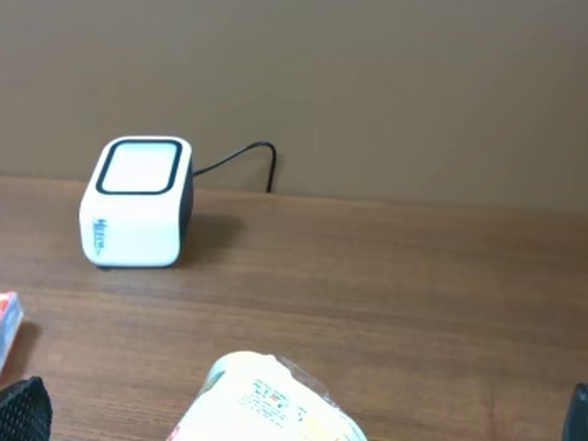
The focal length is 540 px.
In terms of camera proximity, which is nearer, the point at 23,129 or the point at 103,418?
the point at 103,418

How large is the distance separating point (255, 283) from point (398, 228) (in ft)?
0.589

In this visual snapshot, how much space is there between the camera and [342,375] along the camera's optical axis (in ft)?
1.226

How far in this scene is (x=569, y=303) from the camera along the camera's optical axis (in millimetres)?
449

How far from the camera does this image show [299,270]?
498mm

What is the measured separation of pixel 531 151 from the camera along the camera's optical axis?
0.585 meters

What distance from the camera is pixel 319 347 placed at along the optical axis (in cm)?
39.9

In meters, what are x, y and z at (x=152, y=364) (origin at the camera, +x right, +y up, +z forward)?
(-0.100, -0.102, 0.384)

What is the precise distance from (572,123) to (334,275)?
31.3 cm

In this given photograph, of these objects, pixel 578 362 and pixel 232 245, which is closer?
pixel 578 362

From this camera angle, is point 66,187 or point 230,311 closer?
point 230,311

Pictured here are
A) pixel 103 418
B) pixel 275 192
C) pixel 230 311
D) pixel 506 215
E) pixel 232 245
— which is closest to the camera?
pixel 103 418

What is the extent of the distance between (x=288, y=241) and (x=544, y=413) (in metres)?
0.285

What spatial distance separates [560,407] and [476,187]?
12.39 inches

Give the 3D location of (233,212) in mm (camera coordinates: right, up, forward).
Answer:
(-67, 9, 607)

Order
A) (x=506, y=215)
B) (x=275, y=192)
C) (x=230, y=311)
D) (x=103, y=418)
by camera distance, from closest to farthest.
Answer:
(x=103, y=418), (x=230, y=311), (x=506, y=215), (x=275, y=192)

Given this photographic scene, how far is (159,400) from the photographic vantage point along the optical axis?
353 mm

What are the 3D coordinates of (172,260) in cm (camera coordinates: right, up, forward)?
(-11.1, -3.6, 49.7)

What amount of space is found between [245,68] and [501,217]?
331mm

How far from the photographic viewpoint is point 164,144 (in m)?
0.545

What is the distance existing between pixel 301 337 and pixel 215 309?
0.256ft

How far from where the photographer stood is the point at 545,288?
47.0 cm

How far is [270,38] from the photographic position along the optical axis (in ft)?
1.882
